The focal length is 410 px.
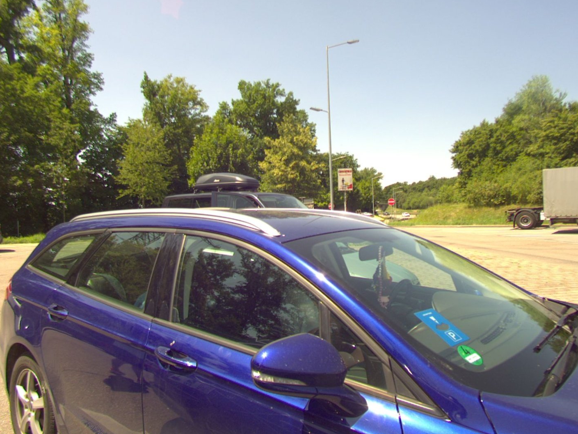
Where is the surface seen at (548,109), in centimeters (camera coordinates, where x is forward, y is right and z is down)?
(4348, 2668, -1075)

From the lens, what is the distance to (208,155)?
3461 centimetres

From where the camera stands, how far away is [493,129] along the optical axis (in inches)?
1897

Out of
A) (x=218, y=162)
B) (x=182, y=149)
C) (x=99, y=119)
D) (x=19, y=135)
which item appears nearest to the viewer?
(x=19, y=135)

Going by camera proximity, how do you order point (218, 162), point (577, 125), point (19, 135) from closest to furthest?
point (19, 135) < point (218, 162) < point (577, 125)

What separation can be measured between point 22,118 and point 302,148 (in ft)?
59.8

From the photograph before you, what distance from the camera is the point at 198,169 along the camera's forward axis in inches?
1360

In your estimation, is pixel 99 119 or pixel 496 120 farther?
pixel 496 120

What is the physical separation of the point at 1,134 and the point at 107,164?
11.6 metres

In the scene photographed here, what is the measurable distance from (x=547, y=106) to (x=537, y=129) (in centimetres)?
294

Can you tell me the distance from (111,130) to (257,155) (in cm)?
2950

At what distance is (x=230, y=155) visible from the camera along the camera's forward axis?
3429cm

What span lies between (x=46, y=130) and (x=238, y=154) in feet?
47.4

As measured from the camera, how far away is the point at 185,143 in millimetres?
49271

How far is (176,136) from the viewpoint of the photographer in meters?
44.2

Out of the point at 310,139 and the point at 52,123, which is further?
the point at 52,123

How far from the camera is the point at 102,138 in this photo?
3976 centimetres

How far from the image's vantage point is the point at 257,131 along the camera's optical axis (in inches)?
2840

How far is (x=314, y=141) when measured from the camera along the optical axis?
24.1 meters

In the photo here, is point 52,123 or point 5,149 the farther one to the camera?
point 52,123

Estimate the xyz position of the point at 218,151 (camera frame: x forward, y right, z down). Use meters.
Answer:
(34.32, -6.03, -5.39)

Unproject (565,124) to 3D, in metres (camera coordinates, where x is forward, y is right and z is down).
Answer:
(36.93, 24.12, -7.87)

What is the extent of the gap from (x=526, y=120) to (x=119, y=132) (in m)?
45.1
